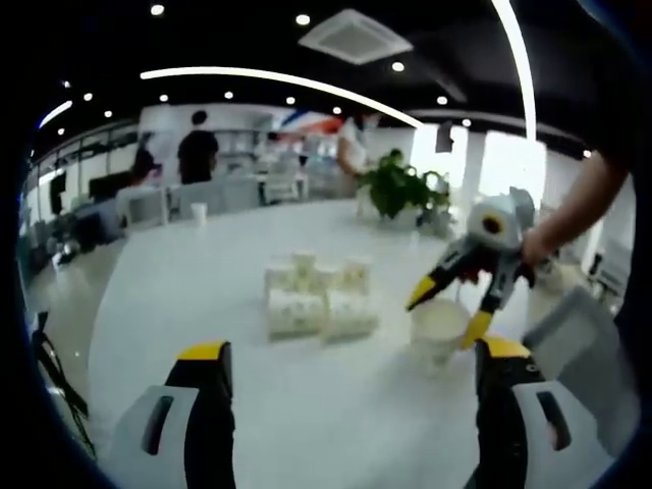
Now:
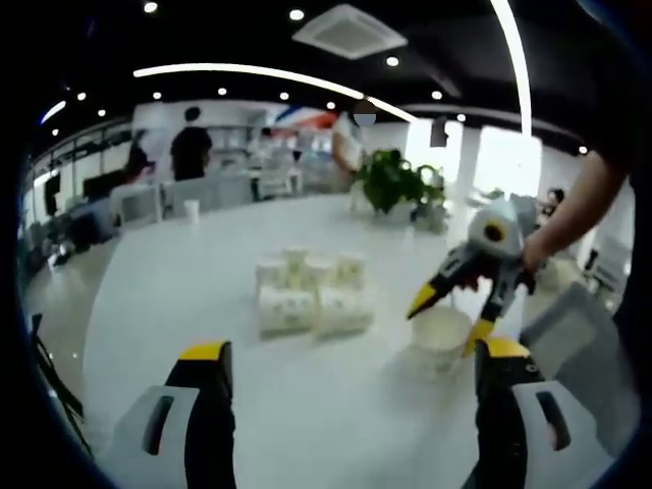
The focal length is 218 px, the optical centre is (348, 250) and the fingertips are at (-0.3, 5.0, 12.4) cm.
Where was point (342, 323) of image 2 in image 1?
[349, 326]
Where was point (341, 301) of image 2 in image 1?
[349, 304]
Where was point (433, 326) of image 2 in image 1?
[433, 319]
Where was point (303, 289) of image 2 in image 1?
[311, 293]
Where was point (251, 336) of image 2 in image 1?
[259, 338]
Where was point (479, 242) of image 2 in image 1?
[478, 235]
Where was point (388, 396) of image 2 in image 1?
[391, 396]
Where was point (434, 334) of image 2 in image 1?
[434, 327]
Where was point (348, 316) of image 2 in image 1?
[355, 320]
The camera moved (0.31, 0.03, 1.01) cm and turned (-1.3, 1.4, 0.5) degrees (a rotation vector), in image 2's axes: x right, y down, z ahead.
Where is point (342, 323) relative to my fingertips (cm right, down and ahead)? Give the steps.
In image 1: (349, 326)
Lens distortion: small
Without the rotation = (349, 326) rotated by (1.3, -1.4, -0.5) degrees = (344, 321)
Parallax in x = 344 − 342 = 2 px, too small to triangulate
Depth ≈ 29.6 cm
Right of the camera ≈ -0.7 cm
Down from the camera ≈ 10.3 cm
From the fingertips = (right, down, depth) − fingertips = (-0.7, 10.3, 29.6) − (-0.3, 5.0, 12.4) = (-0.4, 5.3, 17.2) cm
Between the fingers? no
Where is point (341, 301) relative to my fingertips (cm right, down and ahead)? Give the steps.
In image 1: (349, 304)
Lens distortion: small
Without the rotation = (349, 304) rotated by (1.3, -1.4, -0.5) degrees = (344, 299)
Parallax in x = 344 − 341 = 3 px, too small to triangulate
Depth ≈ 30.0 cm
Right of the camera = (x − centre x) × depth / focal length = (341 − 348) × 30.0 / 218 = -1.0 cm
Down from the camera = (y − centre y) × depth / focal length = (301 − 250) × 30.0 / 218 = 7.0 cm
From the fingertips = (right, down, depth) − fingertips = (-1.0, 7.0, 30.0) − (-0.3, 5.0, 12.4) = (-0.7, 2.0, 17.6) cm
Between the fingers? no
